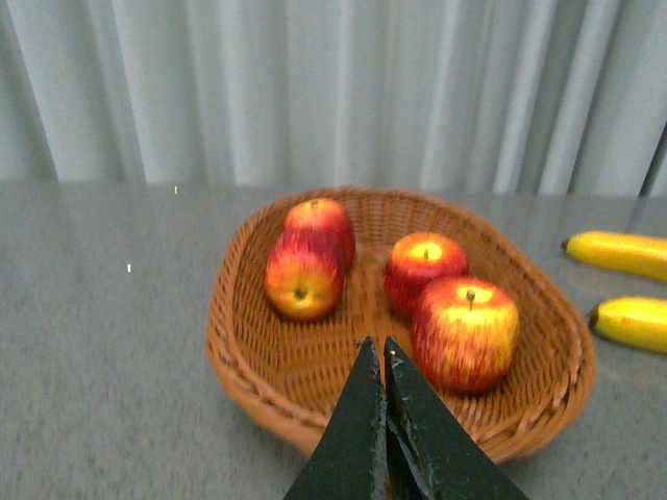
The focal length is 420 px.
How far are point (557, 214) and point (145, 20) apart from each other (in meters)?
0.65

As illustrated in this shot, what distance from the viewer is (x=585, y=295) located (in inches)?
16.17

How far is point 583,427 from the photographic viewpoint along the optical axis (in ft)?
0.88

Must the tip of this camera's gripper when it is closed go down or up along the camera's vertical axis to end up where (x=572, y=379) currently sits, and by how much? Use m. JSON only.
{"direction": "down", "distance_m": 0.043}

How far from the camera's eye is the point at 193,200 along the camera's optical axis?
62.1 centimetres

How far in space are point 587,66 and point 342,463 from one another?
694mm

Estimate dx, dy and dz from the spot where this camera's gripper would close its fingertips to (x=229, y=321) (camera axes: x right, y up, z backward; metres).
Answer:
(-0.072, -0.019, -0.153)

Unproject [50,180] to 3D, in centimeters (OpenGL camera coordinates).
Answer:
(-48.3, 12.9, -70.5)

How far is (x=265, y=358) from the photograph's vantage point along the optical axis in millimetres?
285

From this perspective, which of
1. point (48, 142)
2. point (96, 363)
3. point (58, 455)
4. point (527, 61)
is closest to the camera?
point (58, 455)

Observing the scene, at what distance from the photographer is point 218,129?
26.21 inches

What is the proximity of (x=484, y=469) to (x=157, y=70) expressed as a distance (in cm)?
68.6

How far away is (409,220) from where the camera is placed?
45.2 centimetres

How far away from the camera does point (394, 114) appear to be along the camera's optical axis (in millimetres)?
651

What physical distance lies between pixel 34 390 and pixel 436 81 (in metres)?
0.59

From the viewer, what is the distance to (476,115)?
64.4cm

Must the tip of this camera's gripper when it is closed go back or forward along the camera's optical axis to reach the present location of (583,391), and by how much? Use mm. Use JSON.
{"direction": "forward", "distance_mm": 106}

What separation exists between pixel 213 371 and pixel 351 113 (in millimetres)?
453

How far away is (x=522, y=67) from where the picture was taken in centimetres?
59.3

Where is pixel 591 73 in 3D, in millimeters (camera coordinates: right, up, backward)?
(365, 258, -582)

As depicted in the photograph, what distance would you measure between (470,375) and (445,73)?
19.09 inches

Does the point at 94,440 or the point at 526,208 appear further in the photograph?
the point at 526,208

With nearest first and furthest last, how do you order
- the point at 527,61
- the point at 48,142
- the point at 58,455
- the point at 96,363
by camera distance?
the point at 58,455 → the point at 96,363 → the point at 527,61 → the point at 48,142

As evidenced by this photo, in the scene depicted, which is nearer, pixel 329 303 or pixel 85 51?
pixel 329 303

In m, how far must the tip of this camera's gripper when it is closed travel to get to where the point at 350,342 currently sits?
0.23

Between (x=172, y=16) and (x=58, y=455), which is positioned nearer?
(x=58, y=455)

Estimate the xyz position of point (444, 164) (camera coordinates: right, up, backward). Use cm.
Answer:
(17.9, 14.8, -66.7)
